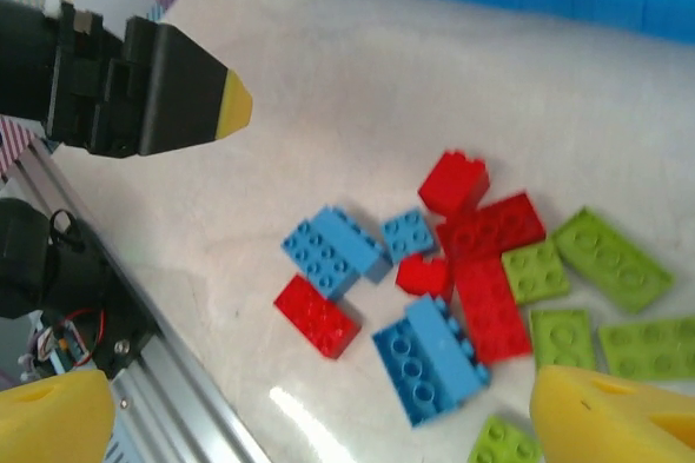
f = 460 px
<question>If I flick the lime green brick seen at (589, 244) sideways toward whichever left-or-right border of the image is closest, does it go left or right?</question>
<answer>Right</answer>
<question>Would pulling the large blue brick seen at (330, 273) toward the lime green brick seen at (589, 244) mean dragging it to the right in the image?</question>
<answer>Yes</answer>
